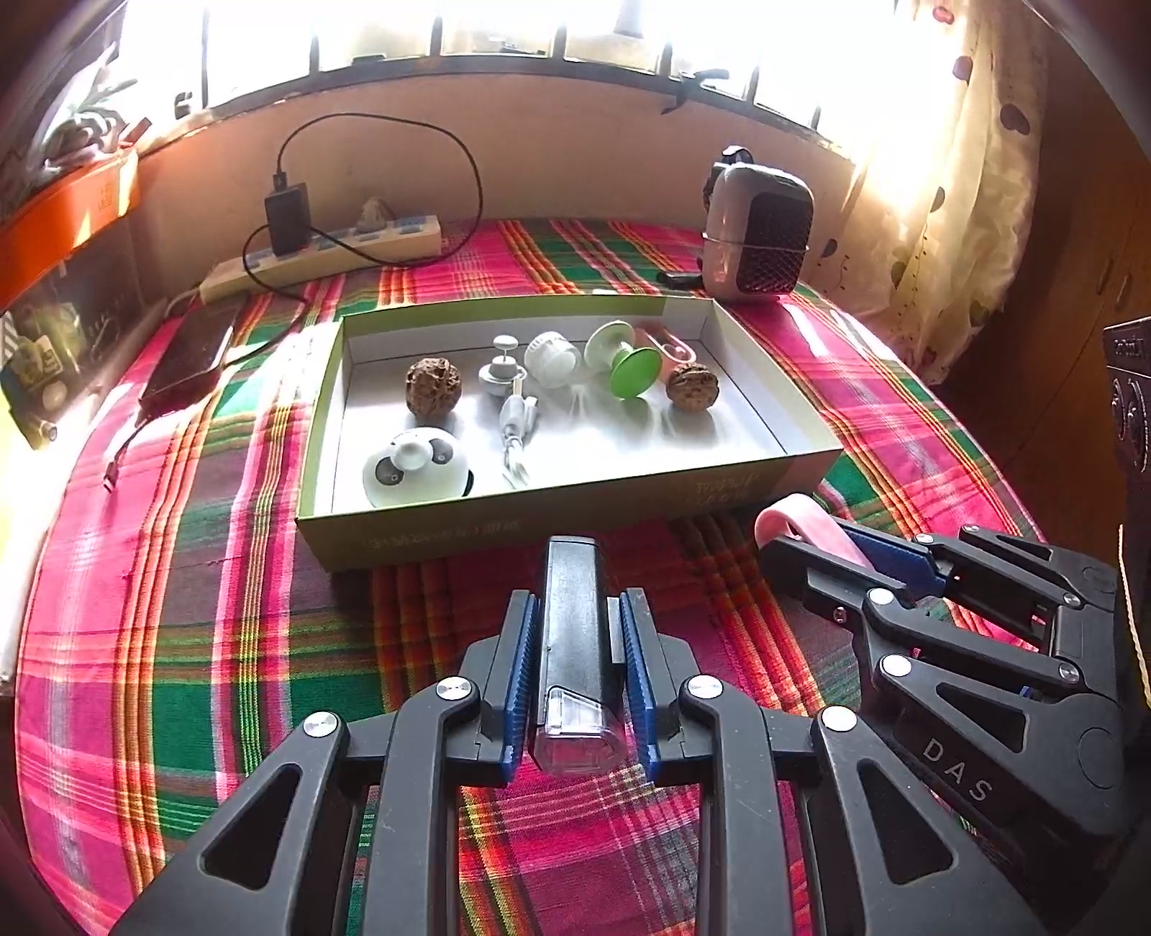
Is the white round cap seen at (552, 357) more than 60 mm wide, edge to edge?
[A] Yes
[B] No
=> B
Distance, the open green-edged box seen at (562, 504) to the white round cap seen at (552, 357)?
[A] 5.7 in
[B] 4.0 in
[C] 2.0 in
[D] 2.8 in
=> B
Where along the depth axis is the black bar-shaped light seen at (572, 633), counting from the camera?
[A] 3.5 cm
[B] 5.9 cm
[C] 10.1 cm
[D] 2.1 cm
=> C
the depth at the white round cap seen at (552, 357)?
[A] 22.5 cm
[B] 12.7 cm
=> A
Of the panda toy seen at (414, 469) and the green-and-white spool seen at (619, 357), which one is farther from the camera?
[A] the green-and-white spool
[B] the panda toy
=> A
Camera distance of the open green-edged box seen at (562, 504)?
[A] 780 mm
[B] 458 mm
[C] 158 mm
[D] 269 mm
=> C
